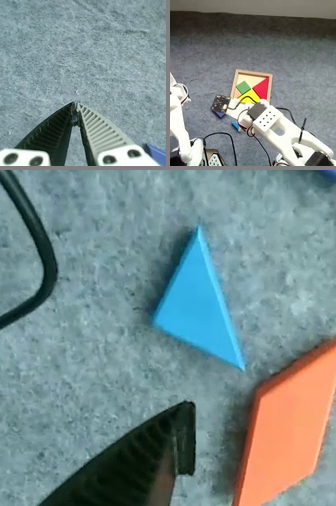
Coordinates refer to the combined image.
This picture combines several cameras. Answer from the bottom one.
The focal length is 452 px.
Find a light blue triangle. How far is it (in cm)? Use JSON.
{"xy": [197, 304], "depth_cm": 14.1}
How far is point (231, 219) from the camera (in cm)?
14.3
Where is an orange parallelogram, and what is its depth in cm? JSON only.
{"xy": [288, 426], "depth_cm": 15.5}
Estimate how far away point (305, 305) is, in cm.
15.2
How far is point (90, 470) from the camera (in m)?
0.094
